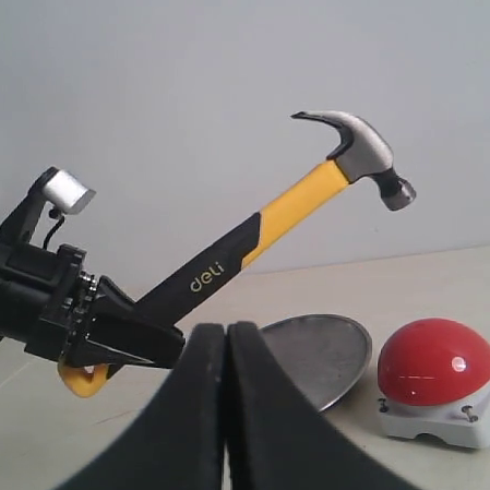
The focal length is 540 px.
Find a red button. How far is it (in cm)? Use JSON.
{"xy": [435, 361], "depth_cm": 41.6}
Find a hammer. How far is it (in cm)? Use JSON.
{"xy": [288, 211], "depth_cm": 42.2}
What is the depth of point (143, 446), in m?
0.071
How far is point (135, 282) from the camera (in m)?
1.152
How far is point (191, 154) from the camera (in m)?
0.910
